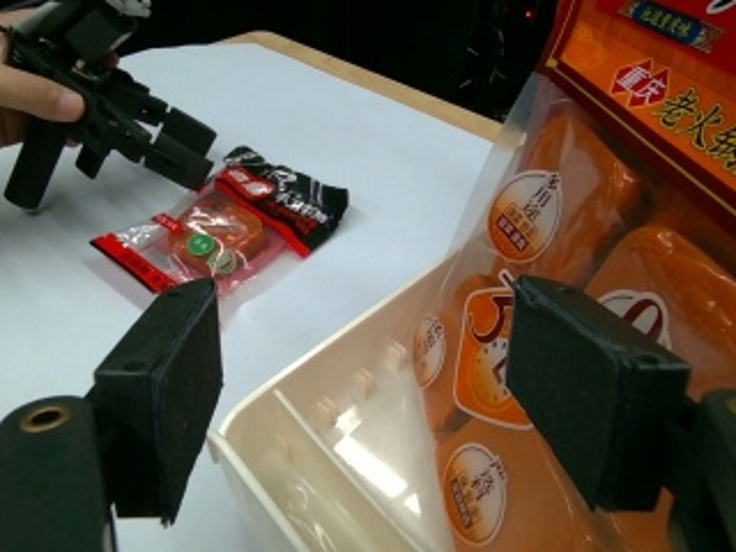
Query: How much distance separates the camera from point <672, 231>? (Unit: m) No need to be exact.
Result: About 0.14m
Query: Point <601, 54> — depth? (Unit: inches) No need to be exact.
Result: About 7in
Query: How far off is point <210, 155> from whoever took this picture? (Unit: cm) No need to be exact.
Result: About 42cm
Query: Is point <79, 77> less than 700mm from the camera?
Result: Yes
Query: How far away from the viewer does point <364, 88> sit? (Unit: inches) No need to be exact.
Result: About 22in
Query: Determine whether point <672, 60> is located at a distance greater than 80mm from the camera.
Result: Yes
